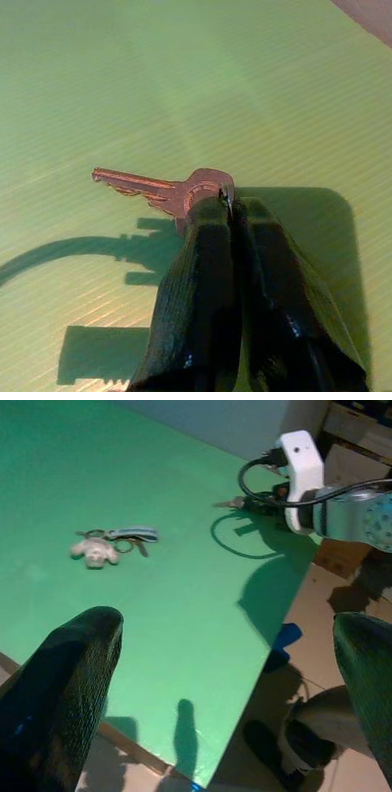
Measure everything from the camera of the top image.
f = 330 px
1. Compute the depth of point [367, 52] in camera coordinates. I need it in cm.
14.8
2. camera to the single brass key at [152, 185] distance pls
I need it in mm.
122
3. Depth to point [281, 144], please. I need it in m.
0.131
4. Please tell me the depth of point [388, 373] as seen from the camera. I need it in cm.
9.4
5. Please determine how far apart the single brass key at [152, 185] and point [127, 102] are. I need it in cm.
4.4
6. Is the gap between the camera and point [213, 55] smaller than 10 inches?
yes
